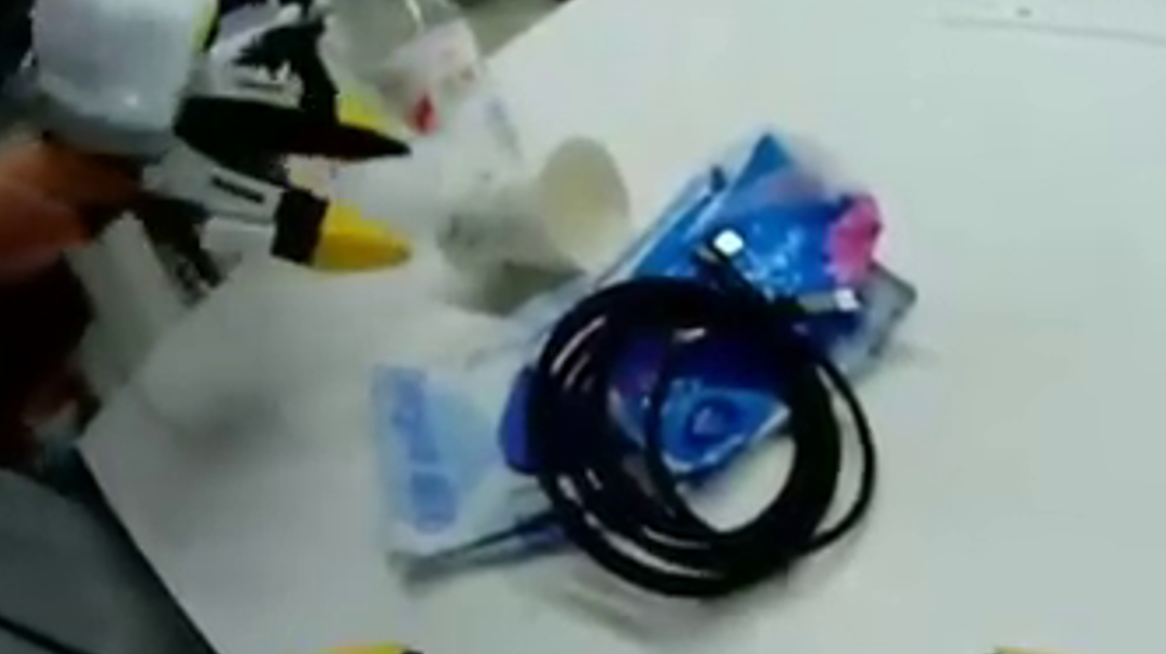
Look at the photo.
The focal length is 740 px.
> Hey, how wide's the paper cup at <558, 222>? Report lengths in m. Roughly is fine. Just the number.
0.05
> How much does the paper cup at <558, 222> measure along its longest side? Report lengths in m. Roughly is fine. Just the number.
0.10
